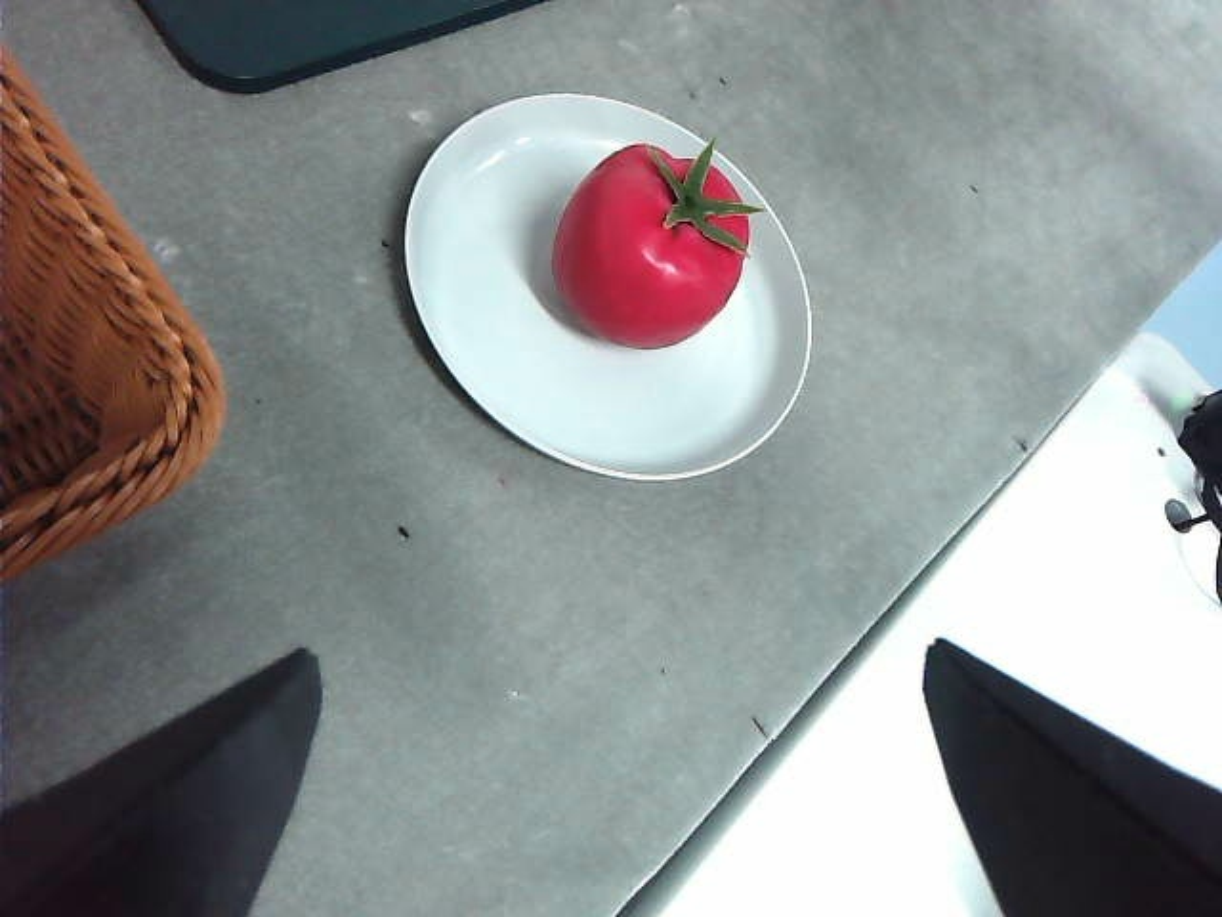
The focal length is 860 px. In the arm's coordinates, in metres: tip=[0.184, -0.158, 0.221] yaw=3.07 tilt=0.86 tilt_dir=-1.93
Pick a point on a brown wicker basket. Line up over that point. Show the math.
Brown wicker basket: pixel (111, 396)
Going straight down, the gripper lands at: (443, 795)
Gap right in the picture ≈ -0.118 m
Gap up in the picture ≈ 0.110 m
Picture right, in the arm's axes = (cos(yaw), sin(yaw)) = (cos(3.07), sin(3.07)) = (-0.997, 0.072)
Picture up, in the arm's axes = (-sin(yaw), cos(yaw)) = (-0.072, -0.997)
Move = gap right × picture right + gap up × picture up = -0.118 × (-0.997, 0.072) + 0.110 × (-0.072, -0.997) = (0.110, -0.118) m
New position = tip + move = (0.184, -0.158) + (0.110, -0.118) = (0.294, -0.276) m
Length of the move = √(0.110² + (-0.118)²) = 0.161 m
Lined up already (within 0.02 m)? 0.161 ≥ 0.02, so no
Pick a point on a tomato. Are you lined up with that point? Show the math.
Tomato: pixel (655, 234)
Going straight down, the gripper lands at: (443, 795)
Gap right in the picture ≈ 0.052 m
Gap up in the picture ≈ 0.195 m
Picture right, in the arm's axes = (cos(yaw), sin(yaw)) = (cos(3.07), sin(3.07)) = (-0.997, 0.072)
Picture up, in the arm's axes = (-sin(yaw), cos(yaw)) = (-0.072, -0.997)
Move = gap right × picture right + gap up × picture up = 0.052 × (-0.997, 0.072) + 0.195 × (-0.072, -0.997) = (-0.066, -0.191) m
New position = tip + move = (0.184, -0.158) + (-0.066, -0.191) = (0.118, -0.349) m
Length of the move = √((-0.066)² + (-0.191)²) = 0.202 m
Lined up (within 0.02 m)? 0.202 ≥ 0.02, so no
